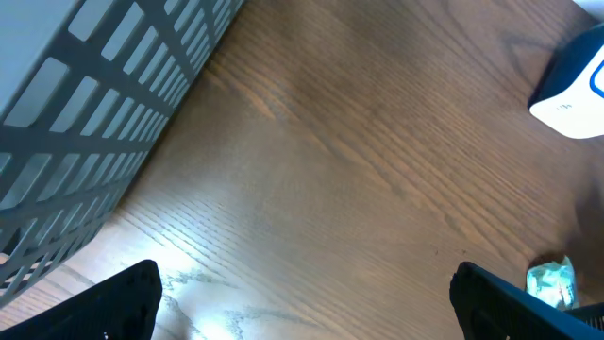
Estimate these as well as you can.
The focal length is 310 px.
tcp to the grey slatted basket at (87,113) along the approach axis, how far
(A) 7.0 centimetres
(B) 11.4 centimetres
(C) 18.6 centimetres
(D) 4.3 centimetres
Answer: (A)
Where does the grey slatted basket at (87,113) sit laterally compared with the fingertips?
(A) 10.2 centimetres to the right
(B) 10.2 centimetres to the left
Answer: (B)
